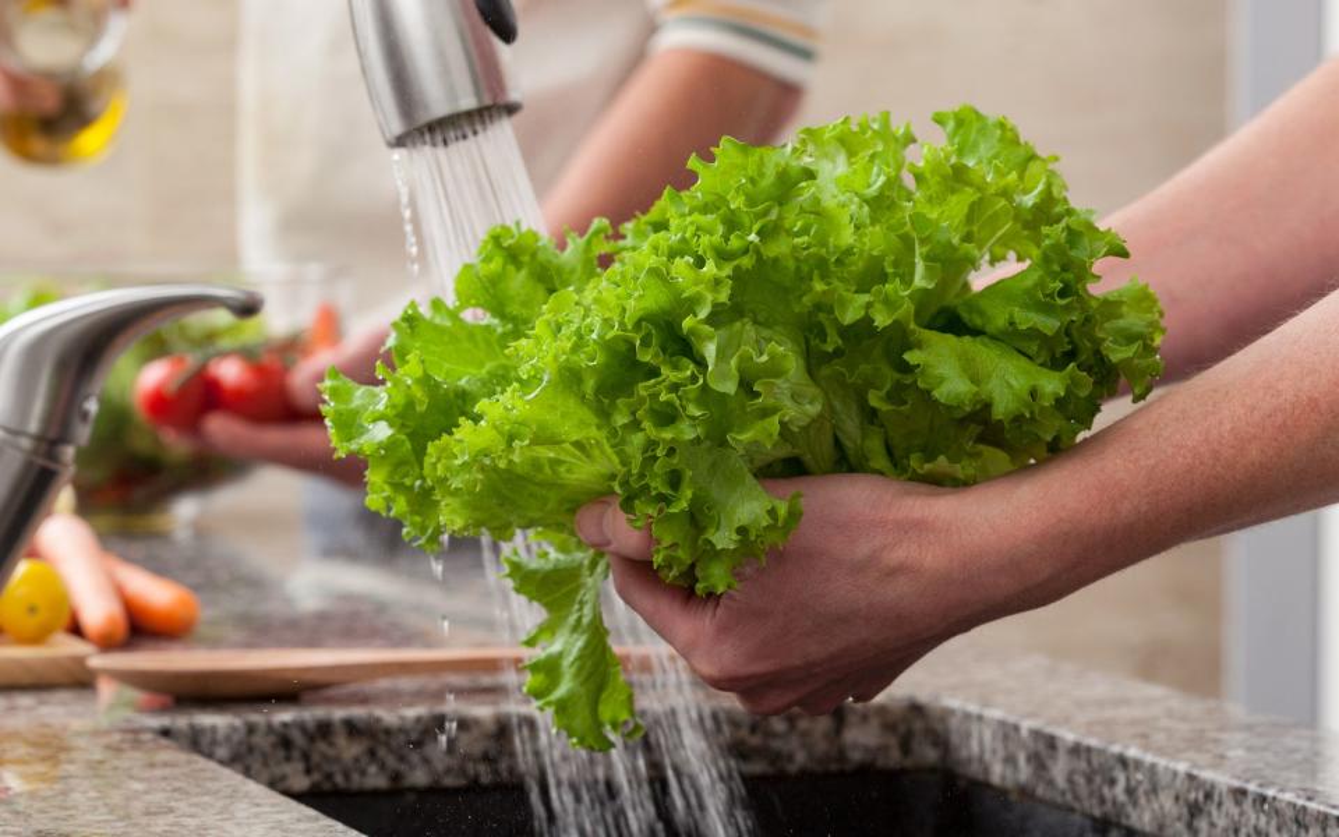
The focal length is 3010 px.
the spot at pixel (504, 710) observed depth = 1.402 meters.
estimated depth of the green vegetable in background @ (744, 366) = 1.110 meters.
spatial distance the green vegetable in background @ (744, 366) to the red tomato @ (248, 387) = 1.024 meters.
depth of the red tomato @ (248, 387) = 2.083 meters.
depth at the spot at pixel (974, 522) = 1.137 meters.
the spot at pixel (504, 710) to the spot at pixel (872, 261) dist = 0.362 meters.
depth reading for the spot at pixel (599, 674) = 1.233 meters.
